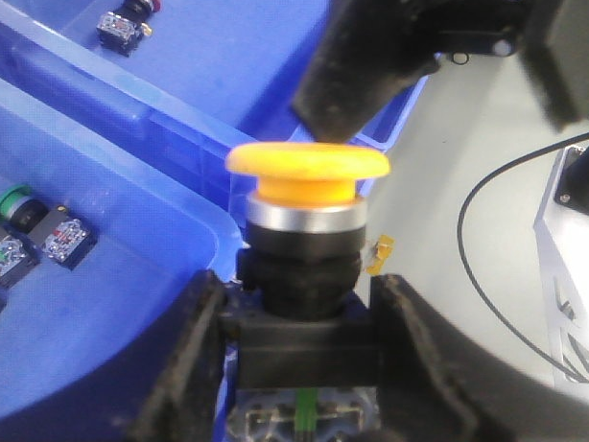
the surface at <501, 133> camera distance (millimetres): 1586
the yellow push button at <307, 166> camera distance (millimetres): 89
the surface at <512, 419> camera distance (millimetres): 63
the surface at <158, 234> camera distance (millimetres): 343
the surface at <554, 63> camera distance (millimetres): 86
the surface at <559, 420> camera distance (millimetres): 63
